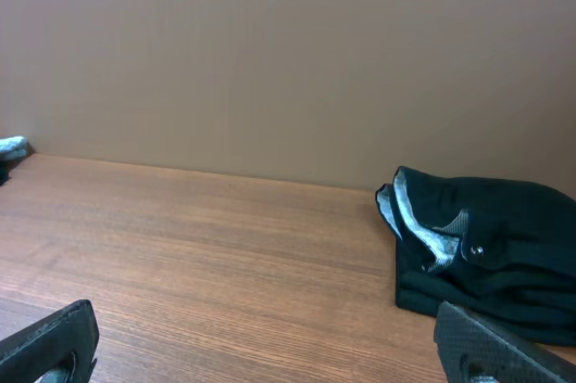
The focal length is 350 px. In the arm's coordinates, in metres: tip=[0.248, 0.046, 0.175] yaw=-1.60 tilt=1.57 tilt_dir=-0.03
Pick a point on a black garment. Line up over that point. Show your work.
Black garment: at (504, 256)
Going straight down, the gripper lands: below the picture
Offset right in the picture ≈ 0.242 m
Offset up in the picture ≈ 0.233 m
Picture right, in the arm's axes = (cos(yaw), sin(yaw)) = (cos(-1.60), sin(-1.60)) = (-0.029, -1.000)
Picture up, in the arm's axes = (-sin(yaw), cos(yaw)) = (1.000, -0.029)
Move = offset right × picture right + offset up × picture up = 0.242 × (-0.029, -1.000) + 0.233 × (1.000, -0.029) = (0.226, -0.249) m
New position = tip + move = (0.248, 0.046) + (0.226, -0.249) = (0.474, -0.203) m
Length of the move = √(0.226² + (-0.249)²) = 0.336 m
Already lined up (within 0.02 m)? 0.336 ≥ 0.02, so no
